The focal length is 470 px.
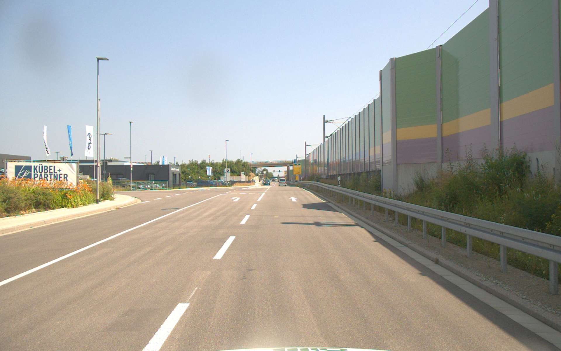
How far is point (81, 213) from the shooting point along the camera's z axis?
20765 mm

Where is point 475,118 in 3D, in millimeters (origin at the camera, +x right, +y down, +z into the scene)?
(6463, -1755, 15995)

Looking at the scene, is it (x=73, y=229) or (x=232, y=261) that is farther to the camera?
(x=73, y=229)

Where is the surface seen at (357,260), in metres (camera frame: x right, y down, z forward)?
(1.33, 1.54, 8.72)

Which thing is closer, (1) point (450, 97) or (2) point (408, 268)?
(2) point (408, 268)

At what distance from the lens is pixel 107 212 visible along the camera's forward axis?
21.9 metres

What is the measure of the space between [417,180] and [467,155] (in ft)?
12.3

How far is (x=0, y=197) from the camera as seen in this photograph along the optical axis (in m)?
17.7

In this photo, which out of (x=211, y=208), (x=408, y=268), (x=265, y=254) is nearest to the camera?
(x=408, y=268)

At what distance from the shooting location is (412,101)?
67.2ft

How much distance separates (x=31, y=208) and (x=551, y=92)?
63.4 ft

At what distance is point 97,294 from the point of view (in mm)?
6290

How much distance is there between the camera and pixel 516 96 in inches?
518

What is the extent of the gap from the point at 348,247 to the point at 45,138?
190 ft

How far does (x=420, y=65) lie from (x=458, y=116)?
3512mm

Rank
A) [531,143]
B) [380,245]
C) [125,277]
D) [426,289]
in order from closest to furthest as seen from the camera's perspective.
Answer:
[426,289]
[125,277]
[380,245]
[531,143]

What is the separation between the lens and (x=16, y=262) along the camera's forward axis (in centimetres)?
895

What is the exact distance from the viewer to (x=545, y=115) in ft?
38.0

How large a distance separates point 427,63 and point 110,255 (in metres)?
15.3

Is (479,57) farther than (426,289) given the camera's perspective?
Yes

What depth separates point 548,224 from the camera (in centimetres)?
921

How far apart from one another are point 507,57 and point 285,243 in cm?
853

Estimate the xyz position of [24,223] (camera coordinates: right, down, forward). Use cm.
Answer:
(-916, 169, 1654)
